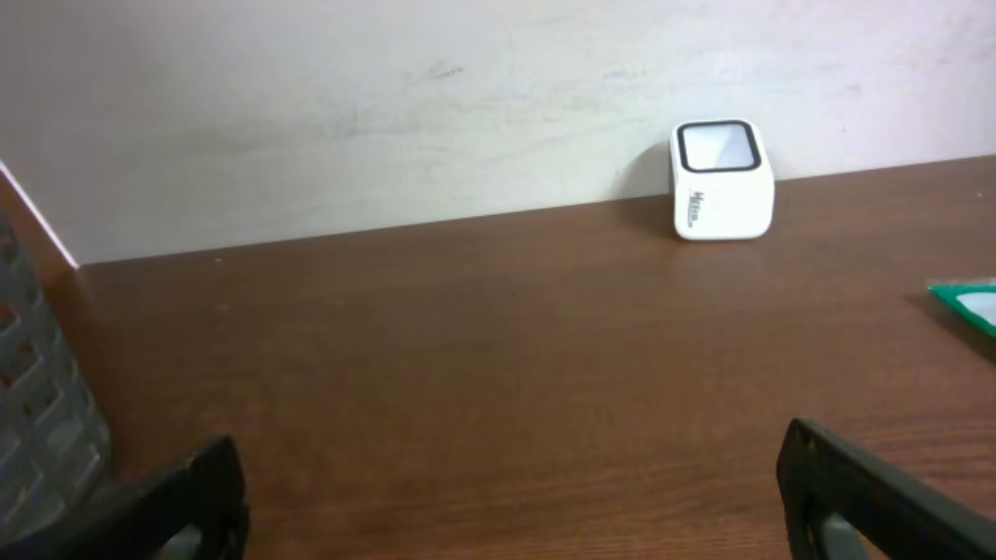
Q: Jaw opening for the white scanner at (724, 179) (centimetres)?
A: I'd put it at 8.9cm.
